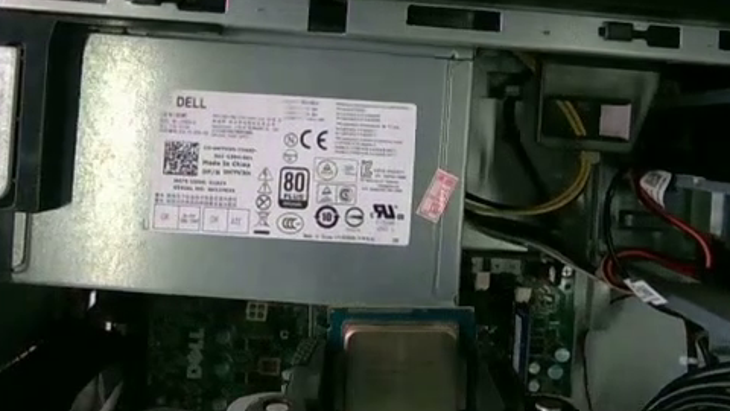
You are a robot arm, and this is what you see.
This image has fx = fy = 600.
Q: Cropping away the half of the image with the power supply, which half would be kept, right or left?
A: Right
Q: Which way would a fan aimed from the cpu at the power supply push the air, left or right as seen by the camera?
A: Left
